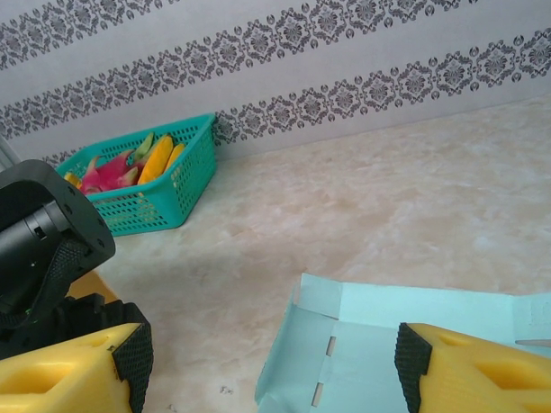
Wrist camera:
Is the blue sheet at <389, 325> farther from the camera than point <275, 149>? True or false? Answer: False
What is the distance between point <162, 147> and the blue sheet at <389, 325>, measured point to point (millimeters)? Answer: 531 mm
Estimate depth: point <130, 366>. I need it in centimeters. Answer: 8.2 cm
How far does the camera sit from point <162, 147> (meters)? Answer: 0.680 m
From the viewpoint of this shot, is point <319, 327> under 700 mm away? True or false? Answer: True
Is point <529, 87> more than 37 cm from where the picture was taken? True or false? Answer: True
